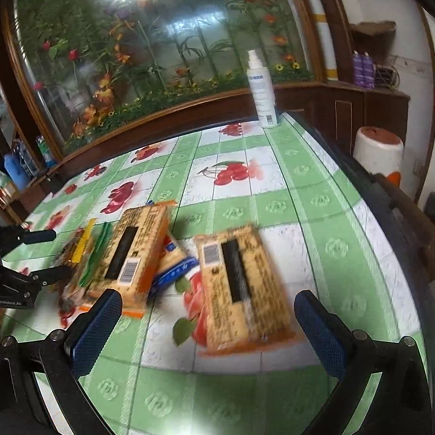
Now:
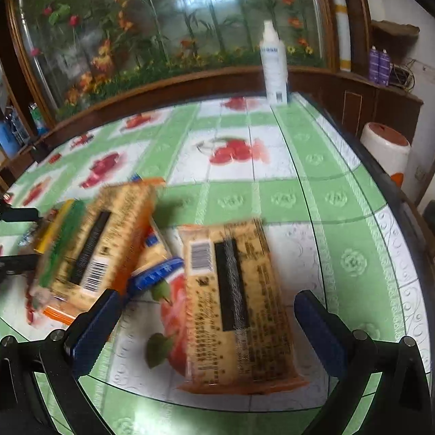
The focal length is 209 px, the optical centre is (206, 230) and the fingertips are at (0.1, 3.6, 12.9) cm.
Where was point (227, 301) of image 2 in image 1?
[233, 282]
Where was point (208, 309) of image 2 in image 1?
[220, 289]
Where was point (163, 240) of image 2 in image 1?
[180, 246]
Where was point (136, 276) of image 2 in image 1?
[159, 275]
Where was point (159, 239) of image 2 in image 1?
[176, 245]
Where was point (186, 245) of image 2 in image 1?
[199, 248]
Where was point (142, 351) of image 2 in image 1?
[170, 333]
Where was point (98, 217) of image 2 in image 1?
[125, 232]
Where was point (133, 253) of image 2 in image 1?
[156, 256]
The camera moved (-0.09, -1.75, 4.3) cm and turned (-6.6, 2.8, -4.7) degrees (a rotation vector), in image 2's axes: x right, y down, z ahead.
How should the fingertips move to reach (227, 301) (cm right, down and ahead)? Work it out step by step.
Match in image 1: (233, 282)
Lens distortion: small
Corrected for the turn = (233, 282) rotated by (6.6, -2.8, 4.7) degrees = (219, 258)
Disparity in y = 258 - 301 = -43 px
Pixels from centre = 258 - 230 = 28 px
Depth = (focal length * move down - pixels from centre * move ahead) / disparity = (209 * (-1.75) - 28 * 4.3) / (-43) = (-365.75 - 120.4) / (-43) = -486.15 / (-43) = 11.3 cm
Right of the camera ~ 1.2 cm
Down from the camera ~ 4.0 cm
From the fingertips = (right, down, depth) - fingertips = (1.2, 4.0, 11.3) - (0.1, 3.6, 12.9) = (1.1, 0.4, -1.6) cm
Between the fingers? yes
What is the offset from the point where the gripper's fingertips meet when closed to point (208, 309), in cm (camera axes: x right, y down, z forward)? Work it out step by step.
Match in image 1: (220, 289)
Lens distortion: small
Corrected for the turn = (220, 289) rotated by (6.6, -2.8, 4.7) degrees = (206, 264)
Disparity in y = 264 - 309 = -45 px
Pixels from centre = 264 - 230 = 34 px
Depth = (focal length * move down - pixels from centre * move ahead) / disparity = (209 * (-1.75) - 34 * 4.3) / (-45) = (-365.75 - 146.2) / (-45) = -511.95 / (-45) = 11.4 cm
Right of the camera ~ 0.1 cm
Down from the camera ~ 4.5 cm
From the fingertips = (right, down, depth) - fingertips = (0.1, 4.5, 11.4) - (0.1, 3.6, 12.9) = (0.0, 0.9, -1.5) cm
Between the fingers? yes
